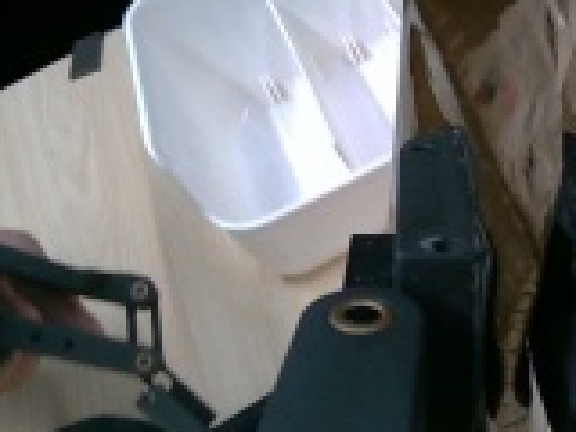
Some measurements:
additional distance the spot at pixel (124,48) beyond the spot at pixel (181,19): 0.152 metres
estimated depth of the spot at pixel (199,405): 0.277 metres
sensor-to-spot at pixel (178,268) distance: 0.398 metres
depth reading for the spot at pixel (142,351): 0.267 metres
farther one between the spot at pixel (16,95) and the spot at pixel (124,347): the spot at pixel (16,95)
